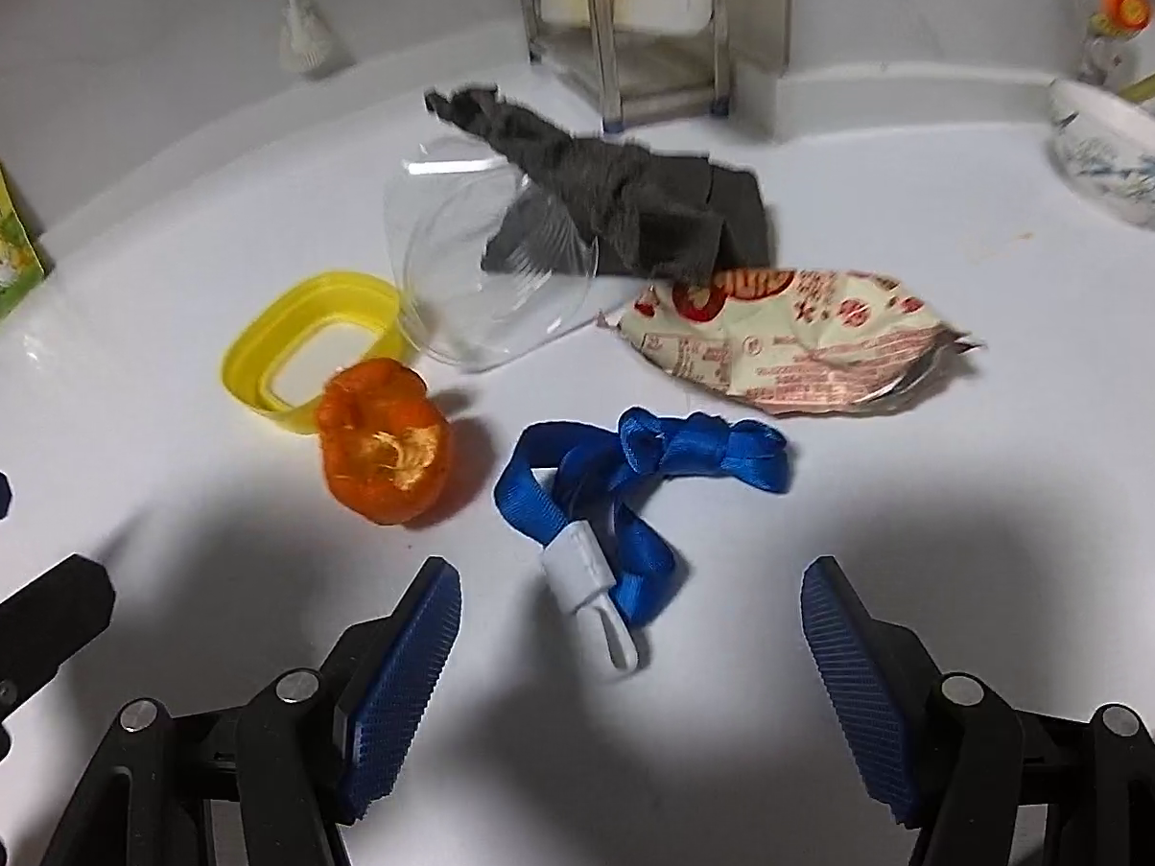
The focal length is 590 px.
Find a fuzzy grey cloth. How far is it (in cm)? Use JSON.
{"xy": [667, 217], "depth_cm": 15.1}
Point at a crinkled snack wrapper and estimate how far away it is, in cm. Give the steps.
Location: (784, 342)
Edge pixels: (795, 270), (795, 412)
Apparent size = 412 - 270 = 142 px
True size ~ 4.4 cm
Depth = focal length * true size / apparent size = 590 * 4.4 / 142 = 18.3 cm
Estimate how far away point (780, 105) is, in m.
0.287
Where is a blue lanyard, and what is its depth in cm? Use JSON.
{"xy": [603, 467], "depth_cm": 15.6}
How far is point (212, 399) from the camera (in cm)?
20.9
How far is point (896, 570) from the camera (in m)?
0.145
